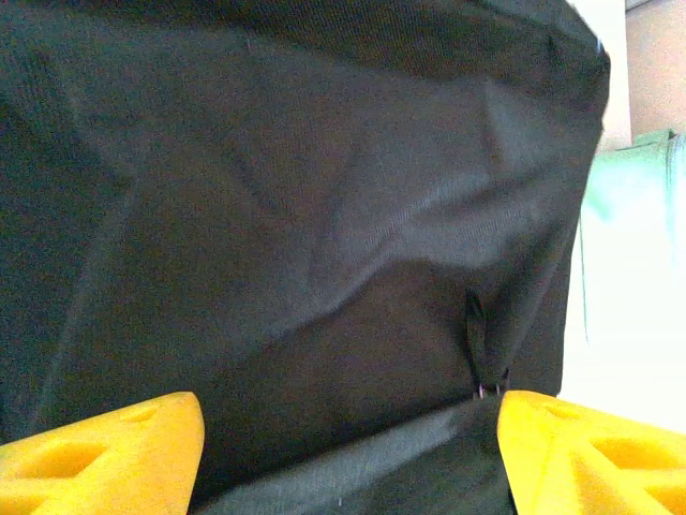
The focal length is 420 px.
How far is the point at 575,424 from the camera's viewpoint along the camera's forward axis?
2.90 inches

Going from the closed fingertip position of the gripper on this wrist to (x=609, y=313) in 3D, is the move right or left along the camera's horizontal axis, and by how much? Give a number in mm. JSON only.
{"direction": "right", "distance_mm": 270}

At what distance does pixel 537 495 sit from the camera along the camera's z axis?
0.077 metres

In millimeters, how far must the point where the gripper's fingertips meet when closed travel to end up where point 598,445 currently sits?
47

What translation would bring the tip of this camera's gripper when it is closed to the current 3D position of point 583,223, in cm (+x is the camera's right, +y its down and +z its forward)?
(25.2, -6.8, 34.9)

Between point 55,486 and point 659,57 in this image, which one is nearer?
point 55,486

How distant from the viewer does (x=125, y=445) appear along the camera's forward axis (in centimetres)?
6.9

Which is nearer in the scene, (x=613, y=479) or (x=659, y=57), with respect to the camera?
(x=613, y=479)

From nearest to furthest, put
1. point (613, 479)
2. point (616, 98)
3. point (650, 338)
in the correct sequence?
1. point (613, 479)
2. point (650, 338)
3. point (616, 98)

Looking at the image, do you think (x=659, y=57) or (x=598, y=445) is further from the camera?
(x=659, y=57)

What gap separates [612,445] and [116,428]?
0.283ft

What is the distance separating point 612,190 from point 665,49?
12.30 inches

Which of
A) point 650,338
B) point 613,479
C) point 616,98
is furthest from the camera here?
point 616,98

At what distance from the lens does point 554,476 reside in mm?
71

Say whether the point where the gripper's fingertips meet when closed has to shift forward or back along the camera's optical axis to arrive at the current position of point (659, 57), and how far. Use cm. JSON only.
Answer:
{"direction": "forward", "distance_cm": 48.2}

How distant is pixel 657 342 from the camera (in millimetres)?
397

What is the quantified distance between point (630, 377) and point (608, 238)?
218mm

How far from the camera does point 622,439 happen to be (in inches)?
2.77

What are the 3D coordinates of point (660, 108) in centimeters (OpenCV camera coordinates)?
(44.0, -20.3, 57.9)

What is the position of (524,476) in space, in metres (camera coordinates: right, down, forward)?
(0.036, 0.044, 0.082)

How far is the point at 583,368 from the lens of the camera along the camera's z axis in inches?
17.45

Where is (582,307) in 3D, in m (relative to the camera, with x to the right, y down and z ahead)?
(0.254, 0.056, 0.445)

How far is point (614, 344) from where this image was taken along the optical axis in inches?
16.89

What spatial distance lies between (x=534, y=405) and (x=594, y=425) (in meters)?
0.011

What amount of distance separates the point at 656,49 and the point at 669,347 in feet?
1.425

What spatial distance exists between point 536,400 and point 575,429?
1.2 centimetres

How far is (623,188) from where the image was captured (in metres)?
0.412
